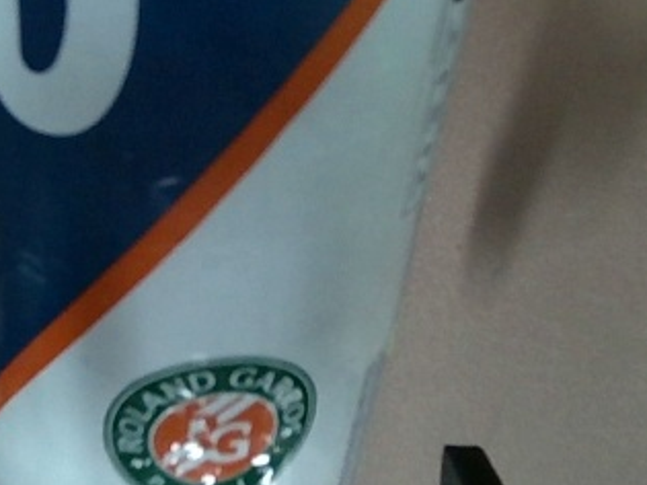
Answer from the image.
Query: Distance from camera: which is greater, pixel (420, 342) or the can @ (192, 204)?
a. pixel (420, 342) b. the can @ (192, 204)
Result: a
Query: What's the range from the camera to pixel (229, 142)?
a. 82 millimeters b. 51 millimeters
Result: a
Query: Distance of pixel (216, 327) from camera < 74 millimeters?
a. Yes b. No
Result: b
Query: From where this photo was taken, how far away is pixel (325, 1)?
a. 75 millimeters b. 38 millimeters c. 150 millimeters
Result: a
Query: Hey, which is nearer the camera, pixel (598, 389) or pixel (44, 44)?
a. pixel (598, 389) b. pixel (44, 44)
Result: b
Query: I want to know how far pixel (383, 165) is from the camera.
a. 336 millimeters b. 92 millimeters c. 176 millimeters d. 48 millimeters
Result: b
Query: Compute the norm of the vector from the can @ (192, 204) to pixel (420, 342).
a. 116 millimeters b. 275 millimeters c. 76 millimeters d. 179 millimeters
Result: a
